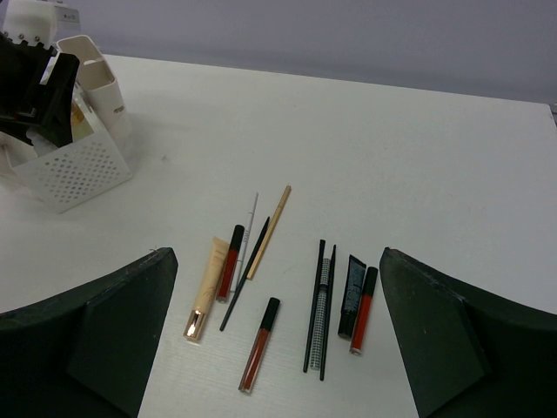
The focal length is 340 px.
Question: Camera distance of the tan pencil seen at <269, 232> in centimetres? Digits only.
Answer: 45.6

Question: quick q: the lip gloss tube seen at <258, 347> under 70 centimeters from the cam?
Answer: yes

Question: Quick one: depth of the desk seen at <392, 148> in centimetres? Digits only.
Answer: 54.1

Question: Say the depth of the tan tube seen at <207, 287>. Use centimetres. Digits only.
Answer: 40.4

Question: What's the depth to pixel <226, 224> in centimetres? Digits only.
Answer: 47.0

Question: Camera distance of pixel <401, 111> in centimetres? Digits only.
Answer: 58.9

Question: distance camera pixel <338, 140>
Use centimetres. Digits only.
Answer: 55.5

